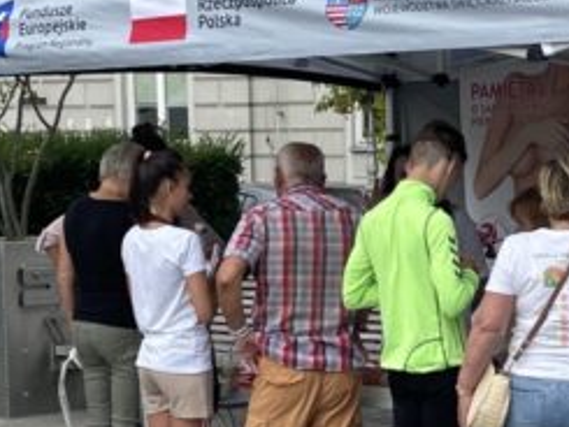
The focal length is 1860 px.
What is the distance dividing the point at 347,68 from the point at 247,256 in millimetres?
2959

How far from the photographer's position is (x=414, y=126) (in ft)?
31.2

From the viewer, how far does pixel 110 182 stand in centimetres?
724

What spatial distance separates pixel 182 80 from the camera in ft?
98.1

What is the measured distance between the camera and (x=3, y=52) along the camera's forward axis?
7.38 meters

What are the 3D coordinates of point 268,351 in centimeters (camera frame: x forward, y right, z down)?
(654, -6, 49)

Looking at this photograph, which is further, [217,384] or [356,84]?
[356,84]

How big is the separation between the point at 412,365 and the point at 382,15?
1.18m

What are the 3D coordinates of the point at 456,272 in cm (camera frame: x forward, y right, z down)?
(603, 56, 19)

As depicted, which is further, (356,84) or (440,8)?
(356,84)

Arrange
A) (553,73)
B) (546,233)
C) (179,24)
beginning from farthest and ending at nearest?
1. (553,73)
2. (179,24)
3. (546,233)

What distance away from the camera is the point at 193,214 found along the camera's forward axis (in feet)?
26.1

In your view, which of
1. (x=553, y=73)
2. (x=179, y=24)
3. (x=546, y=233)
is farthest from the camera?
(x=553, y=73)

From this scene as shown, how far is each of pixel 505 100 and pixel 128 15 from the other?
245 centimetres

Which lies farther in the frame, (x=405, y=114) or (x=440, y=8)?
(x=405, y=114)

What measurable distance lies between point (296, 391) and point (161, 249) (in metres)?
0.73

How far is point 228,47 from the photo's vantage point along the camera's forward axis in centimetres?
666

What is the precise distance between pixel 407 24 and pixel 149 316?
149cm

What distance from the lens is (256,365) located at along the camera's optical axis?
21.8 ft

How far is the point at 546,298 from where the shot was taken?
18.8 feet

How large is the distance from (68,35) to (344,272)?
1.52m

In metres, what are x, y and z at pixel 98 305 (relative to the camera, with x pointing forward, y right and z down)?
(7.21, -0.71, 0.35)

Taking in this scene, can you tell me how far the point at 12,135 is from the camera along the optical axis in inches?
627
